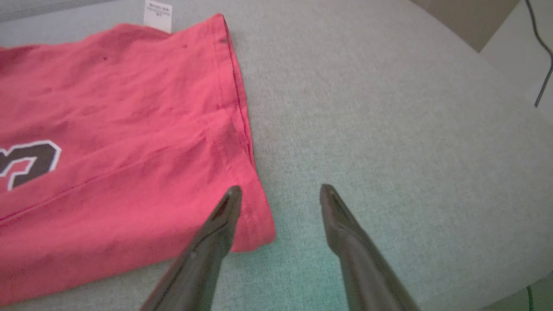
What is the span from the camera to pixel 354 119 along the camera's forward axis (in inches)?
7.08

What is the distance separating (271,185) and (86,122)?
5.66 inches

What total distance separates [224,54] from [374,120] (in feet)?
0.475

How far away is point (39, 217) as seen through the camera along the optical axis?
119mm

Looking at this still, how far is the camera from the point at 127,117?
6.25 inches

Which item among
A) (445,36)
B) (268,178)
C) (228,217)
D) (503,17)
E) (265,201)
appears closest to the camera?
(228,217)

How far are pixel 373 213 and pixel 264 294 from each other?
88 mm

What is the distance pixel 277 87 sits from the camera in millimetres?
190

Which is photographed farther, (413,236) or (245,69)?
(245,69)

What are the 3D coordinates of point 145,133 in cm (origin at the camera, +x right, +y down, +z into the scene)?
(-9.4, -2.9, 15.2)

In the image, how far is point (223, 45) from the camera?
0.641ft

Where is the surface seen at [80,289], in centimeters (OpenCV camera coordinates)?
(-11.6, 6.8, 12.1)

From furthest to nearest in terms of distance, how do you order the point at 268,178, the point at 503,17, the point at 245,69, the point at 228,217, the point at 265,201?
the point at 503,17 → the point at 245,69 → the point at 268,178 → the point at 265,201 → the point at 228,217

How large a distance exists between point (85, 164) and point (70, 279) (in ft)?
0.221

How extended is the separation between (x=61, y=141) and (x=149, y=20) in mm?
144

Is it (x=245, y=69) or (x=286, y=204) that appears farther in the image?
(x=245, y=69)

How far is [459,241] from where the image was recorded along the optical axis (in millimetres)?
140

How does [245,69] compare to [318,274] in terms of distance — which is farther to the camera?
[245,69]

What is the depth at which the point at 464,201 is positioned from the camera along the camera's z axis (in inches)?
6.03

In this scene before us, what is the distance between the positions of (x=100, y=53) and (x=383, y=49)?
0.279 metres

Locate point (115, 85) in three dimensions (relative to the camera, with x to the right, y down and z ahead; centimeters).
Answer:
(-13.5, -7.3, 17.5)

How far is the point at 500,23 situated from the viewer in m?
0.450

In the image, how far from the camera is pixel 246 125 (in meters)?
0.166
